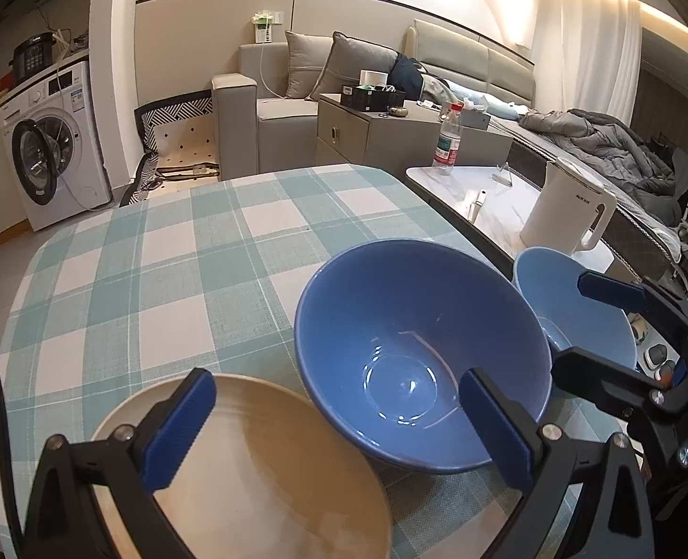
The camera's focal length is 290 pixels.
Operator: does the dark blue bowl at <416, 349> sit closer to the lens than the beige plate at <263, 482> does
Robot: No
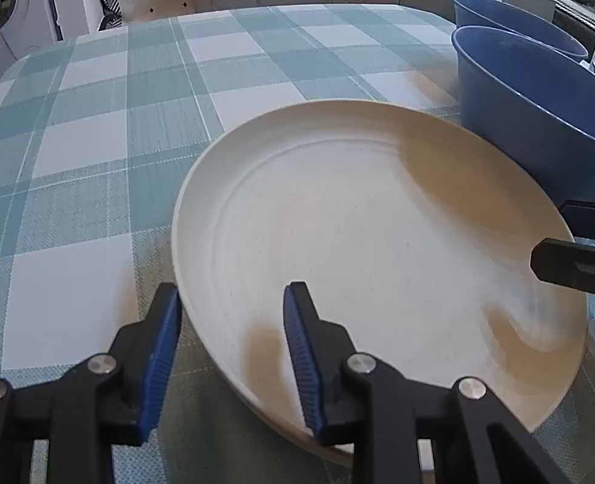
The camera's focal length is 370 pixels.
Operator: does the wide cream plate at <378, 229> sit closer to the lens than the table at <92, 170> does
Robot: Yes
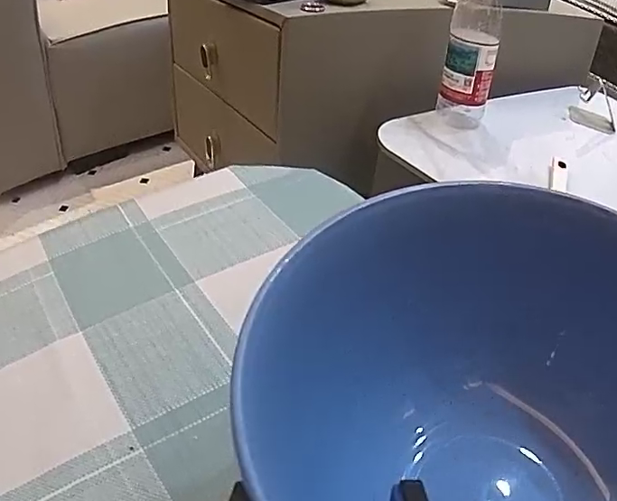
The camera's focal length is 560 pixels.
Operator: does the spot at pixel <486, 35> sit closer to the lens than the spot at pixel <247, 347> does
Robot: No
